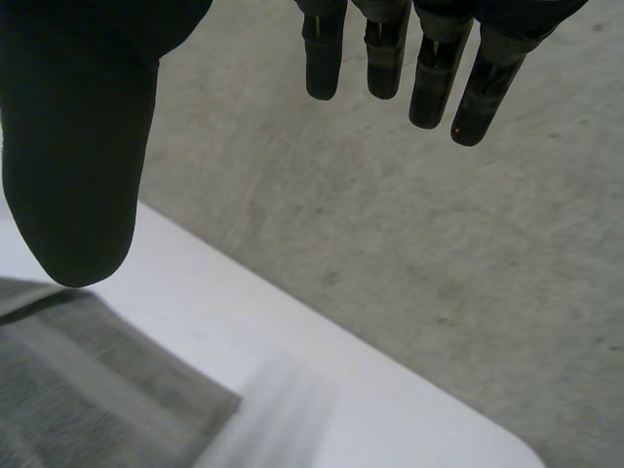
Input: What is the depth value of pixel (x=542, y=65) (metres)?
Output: The depth is 0.56 metres.
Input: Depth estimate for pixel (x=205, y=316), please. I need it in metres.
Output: The camera is 0.53 metres from pixel (x=205, y=316).
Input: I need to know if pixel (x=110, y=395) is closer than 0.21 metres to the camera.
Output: No.
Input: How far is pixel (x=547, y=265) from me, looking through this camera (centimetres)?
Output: Depth: 59 centimetres.
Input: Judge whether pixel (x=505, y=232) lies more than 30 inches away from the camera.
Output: No.
